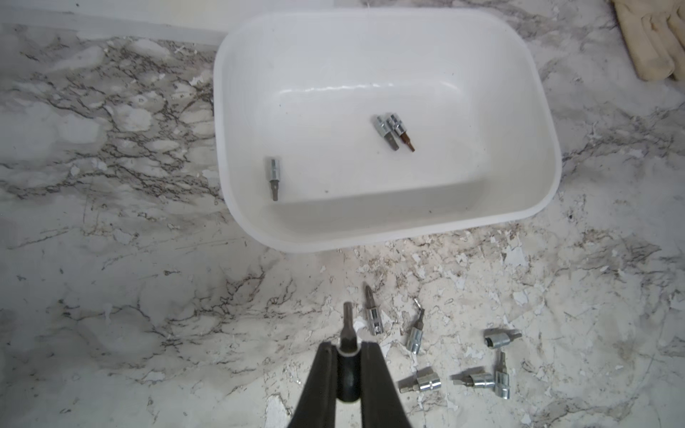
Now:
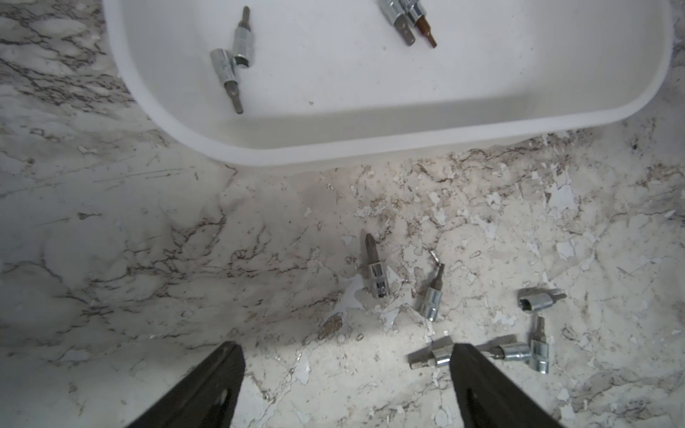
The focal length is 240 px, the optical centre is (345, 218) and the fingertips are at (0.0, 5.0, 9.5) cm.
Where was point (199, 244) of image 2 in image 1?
[245, 293]
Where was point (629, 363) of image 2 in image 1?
[581, 393]
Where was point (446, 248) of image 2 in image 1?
[426, 296]
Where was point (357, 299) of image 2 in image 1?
[359, 335]
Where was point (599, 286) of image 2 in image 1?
[550, 328]
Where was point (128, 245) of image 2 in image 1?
[196, 294]
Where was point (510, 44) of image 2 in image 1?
[469, 145]
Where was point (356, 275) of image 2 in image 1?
[358, 317]
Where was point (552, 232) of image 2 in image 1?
[509, 284]
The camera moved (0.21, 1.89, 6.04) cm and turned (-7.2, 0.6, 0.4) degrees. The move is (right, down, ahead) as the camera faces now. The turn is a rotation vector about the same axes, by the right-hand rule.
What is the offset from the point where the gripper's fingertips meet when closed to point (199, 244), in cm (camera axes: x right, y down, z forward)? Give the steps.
Same point in image 1: (245, 293)
Lens distortion: small
Corrected for the turn = (245, 293) rotated by (7.2, -0.6, -0.4) degrees = (246, 262)
Disparity in x = 246 − 199 = 47 px
Pixels from centre = 246 − 345 = -99 px
Depth = (focal length × move right − pixels from centre × move ahead) / disparity = (240 × 0.21 − (-99) × 6.04) / 47 = (50.4 − (-597.96)) / 47 = 648.36 / 47 = 13.8 cm
Right of the camera = (x − centre x) × depth / focal length = (199 − 345) × 13.8 / 240 = -8.4 cm
Down from the camera = (y − centre y) × depth / focal length = (244 − 218) × 13.8 / 240 = 1.5 cm
From the fingertips = (right, down, depth) − fingertips = (-8.4, 1.5, 13.8) − (0.0, 5.0, 9.5) = (-8.4, -3.5, 4.3) cm
If I closed now, would that point be between the fingertips? no
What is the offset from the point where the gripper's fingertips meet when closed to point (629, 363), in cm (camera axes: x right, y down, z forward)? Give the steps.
Same point in image 1: (581, 393)
Lens distortion: small
Corrected for the turn = (581, 393) rotated by (7.2, -0.6, -0.4) degrees = (559, 348)
Disparity in x = 559 − 629 = -70 px
Pixels from centre = 559 − 345 = 214 px
Depth = (focal length × move right − pixels from centre × move ahead) / disparity = (240 × 0.21 − 214 × 6.04) / (-70) = (50.4 − 1292.56) / (-70) = -1242.16 / (-70) = 17.7 cm
Right of the camera ≈ 21.1 cm
Down from the camera ≈ 10.1 cm
From the fingertips = (right, down, depth) − fingertips = (21.1, 10.1, 17.7) − (0.0, 5.0, 9.5) = (21.1, 5.1, 8.2) cm
If I closed now, would that point be between the fingertips? no
